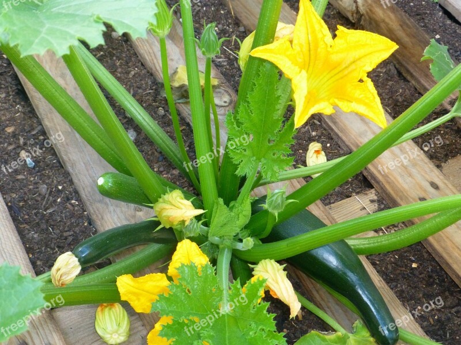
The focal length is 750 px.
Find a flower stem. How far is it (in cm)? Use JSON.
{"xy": [174, 113], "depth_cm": 116.7}
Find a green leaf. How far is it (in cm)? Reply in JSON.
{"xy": [261, 129], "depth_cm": 100.1}
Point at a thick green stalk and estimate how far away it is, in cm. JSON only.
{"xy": [113, 127], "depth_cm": 94.4}
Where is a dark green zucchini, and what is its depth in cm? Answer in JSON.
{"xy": [121, 241], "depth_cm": 111.6}
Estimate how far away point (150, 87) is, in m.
1.378
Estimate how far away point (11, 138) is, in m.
1.281
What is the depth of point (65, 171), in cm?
126.6
